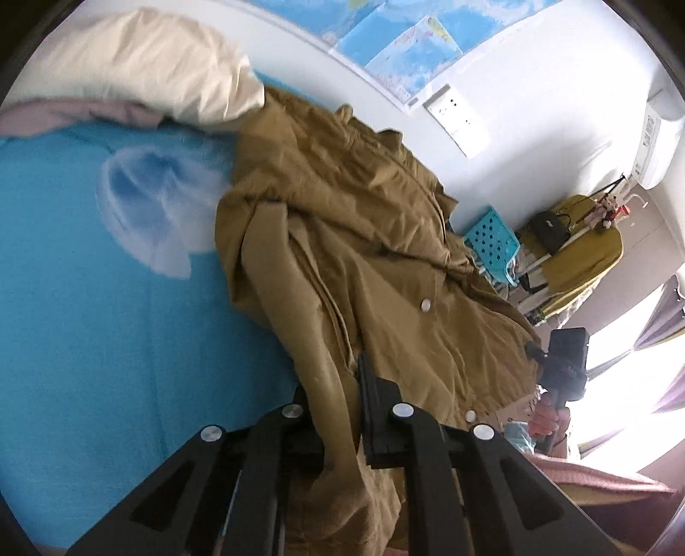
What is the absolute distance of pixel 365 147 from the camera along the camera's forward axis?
0.314 metres

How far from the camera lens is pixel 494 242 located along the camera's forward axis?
0.900m

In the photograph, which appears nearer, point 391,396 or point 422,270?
point 391,396

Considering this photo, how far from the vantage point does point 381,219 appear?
0.283 meters

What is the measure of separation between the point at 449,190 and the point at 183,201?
828 millimetres

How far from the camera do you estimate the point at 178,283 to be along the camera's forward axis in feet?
0.478

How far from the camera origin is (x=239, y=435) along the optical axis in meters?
0.071

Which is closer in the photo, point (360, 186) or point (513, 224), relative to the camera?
point (360, 186)

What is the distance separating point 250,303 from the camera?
0.511 feet

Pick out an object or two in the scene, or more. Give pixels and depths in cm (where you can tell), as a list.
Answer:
- cream pillow (141,65)
- coat (364,238): 26.0 cm
- bedsheet (107,320)

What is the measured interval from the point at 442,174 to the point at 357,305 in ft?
2.285

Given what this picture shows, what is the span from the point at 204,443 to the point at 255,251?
0.362ft

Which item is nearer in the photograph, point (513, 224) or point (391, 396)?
point (391, 396)

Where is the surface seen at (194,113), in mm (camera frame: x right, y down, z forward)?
(-139, -168, 177)

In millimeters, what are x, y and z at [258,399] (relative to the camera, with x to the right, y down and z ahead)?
(-51, 67, 148)

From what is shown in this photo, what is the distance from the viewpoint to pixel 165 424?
10.2 centimetres

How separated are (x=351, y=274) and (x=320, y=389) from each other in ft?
0.400

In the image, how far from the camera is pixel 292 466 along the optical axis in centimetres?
6.6
